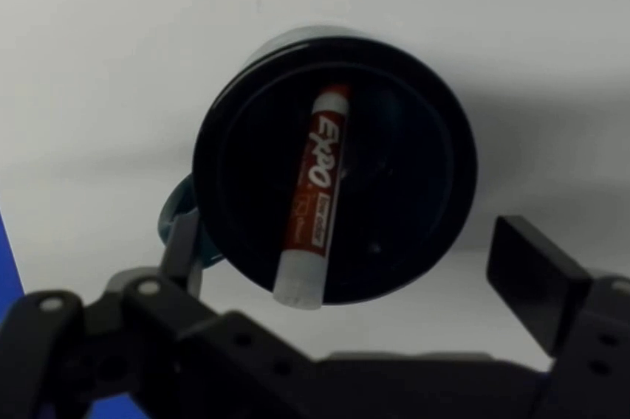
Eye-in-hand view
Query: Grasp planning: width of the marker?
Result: Approx. 16 mm
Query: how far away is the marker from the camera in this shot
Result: Approx. 207 mm
